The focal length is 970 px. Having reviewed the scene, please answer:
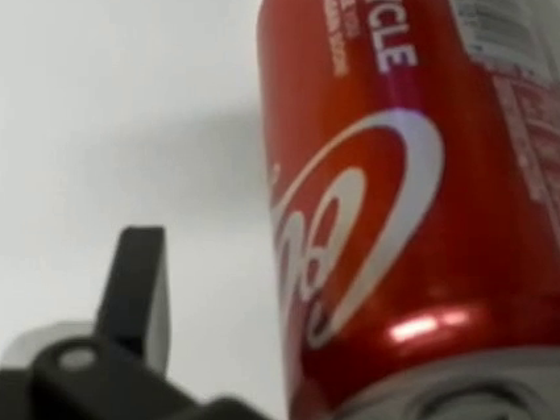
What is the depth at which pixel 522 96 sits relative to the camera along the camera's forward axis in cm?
16.2

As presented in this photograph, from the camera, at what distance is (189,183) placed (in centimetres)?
24.4

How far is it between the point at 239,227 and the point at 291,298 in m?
0.103

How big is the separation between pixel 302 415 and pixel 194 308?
14.0 cm

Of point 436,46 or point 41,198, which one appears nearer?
point 436,46

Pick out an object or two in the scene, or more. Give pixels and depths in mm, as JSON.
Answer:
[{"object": "can", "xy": [435, 149], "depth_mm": 151}]

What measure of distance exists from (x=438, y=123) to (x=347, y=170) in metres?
0.016

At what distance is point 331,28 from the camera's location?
174 mm

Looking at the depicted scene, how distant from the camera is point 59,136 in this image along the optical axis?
0.749 ft

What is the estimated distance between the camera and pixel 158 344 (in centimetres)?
14.2

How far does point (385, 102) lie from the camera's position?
15.9 cm

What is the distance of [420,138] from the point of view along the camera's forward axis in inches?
6.02

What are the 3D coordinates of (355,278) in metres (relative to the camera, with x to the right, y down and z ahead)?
(0.011, 0.010, 0.144)

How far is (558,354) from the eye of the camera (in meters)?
0.132

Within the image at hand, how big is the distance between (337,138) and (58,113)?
0.292ft

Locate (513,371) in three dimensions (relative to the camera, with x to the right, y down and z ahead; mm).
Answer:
(31, 22, 132)

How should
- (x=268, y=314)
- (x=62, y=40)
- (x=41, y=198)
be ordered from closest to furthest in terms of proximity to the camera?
1. (x=62, y=40)
2. (x=41, y=198)
3. (x=268, y=314)

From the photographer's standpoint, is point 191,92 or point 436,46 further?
point 191,92
